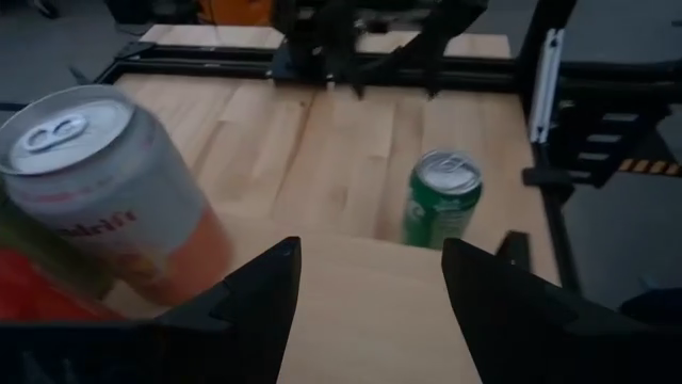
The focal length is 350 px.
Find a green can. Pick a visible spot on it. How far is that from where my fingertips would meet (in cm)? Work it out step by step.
Where the fingertips would meet: at (375, 255), depth ≈ 11.0 cm
Green can: at (442, 197), depth ≈ 29.3 cm
Forward = object depth - fingertip depth = 29.3 - 11.0 = 18.3 cm
Right of the fingertips ≈ 7.4 cm
Down from the fingertips ≈ -1.7 cm
Straight-line distance = sqrt(forward^2 + right^2 + down^2) = sqrt(18.3^2 + 7.4^2 + (-1.7)^2) = 19.8 cm
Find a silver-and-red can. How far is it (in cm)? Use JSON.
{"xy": [96, 204], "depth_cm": 13.7}
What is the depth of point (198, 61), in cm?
64.7
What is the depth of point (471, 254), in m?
0.09
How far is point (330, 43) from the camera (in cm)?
31.7
